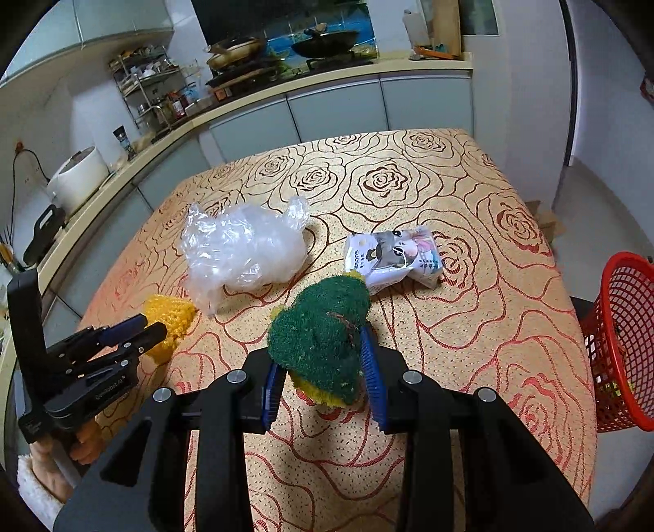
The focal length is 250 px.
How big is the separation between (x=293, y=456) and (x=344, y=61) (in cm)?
131.5

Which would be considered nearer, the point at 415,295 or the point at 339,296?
the point at 339,296

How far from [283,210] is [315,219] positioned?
52 mm

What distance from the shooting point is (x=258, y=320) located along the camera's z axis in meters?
0.198

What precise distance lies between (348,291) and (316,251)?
128mm

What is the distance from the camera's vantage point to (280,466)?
0.387 ft

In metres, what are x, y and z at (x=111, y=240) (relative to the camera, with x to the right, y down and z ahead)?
(-0.597, -0.080, 0.511)

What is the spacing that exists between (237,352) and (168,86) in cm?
159.0

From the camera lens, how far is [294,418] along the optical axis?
0.139m

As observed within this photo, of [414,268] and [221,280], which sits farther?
[221,280]

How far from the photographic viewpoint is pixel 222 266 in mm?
180

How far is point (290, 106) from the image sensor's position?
2.709ft

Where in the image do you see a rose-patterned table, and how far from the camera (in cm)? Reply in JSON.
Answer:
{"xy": [470, 310], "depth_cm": 15.5}

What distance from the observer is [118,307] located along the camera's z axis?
0.884ft

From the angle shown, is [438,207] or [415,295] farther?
[438,207]

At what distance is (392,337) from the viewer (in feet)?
0.527

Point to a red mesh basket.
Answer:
(626, 340)

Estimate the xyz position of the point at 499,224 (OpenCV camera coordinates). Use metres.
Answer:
(0.169, -0.043, 0.198)

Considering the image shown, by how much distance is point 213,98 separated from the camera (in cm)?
110.9

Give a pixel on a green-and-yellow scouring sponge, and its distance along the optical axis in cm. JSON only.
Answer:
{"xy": [323, 327], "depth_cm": 9.2}
